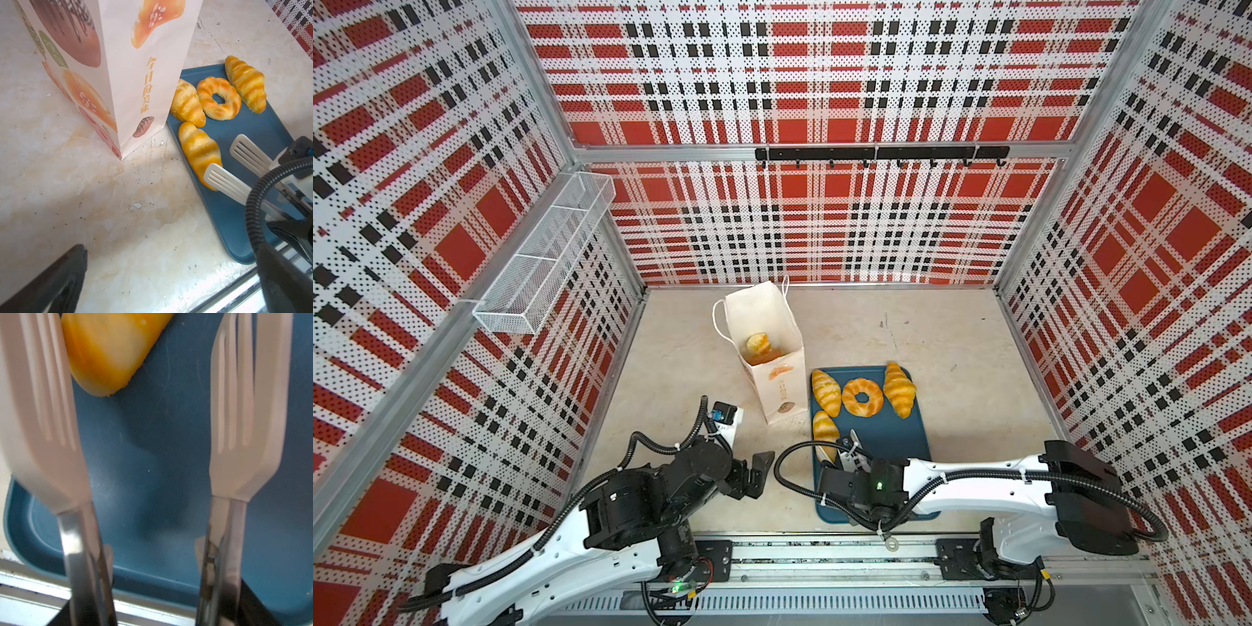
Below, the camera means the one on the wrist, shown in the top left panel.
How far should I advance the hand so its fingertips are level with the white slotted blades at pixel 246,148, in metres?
0.217 m
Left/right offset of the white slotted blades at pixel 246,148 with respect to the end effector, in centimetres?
13.5 cm to the right
